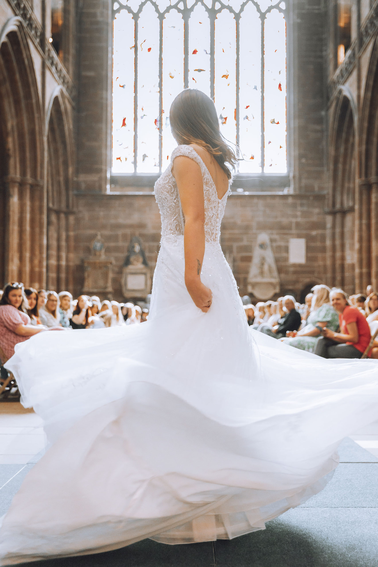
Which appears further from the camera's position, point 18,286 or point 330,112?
point 330,112

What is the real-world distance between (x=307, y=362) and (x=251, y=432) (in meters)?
0.57

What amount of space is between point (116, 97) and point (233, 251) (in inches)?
243

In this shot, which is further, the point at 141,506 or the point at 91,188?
the point at 91,188

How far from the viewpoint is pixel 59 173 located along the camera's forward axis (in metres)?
16.5

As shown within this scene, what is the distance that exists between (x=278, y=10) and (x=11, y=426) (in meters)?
16.9

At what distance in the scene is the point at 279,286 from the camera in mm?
16422

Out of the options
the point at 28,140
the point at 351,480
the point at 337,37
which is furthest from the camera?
the point at 337,37

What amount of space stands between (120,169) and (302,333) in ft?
39.9

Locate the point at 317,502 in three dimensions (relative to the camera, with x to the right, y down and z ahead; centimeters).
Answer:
(59, 101, 253)

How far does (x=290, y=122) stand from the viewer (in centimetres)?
1738

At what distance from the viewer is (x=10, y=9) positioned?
11.0 m

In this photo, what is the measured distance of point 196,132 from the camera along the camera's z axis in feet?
6.49

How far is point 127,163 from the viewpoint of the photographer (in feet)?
57.1

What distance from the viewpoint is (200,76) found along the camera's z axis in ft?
56.5

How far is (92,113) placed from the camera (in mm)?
17000

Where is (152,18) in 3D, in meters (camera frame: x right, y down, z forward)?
(-1.14, -8.33, 17.30)

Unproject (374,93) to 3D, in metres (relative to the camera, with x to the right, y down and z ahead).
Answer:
(4.49, -4.61, 13.36)

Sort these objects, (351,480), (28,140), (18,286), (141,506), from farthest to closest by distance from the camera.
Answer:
(28,140) → (18,286) → (351,480) → (141,506)

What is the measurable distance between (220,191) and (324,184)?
51.8 ft

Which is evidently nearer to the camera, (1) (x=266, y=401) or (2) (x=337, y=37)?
(1) (x=266, y=401)

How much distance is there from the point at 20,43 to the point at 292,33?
9.09 m

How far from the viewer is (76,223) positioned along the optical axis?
16.8 meters
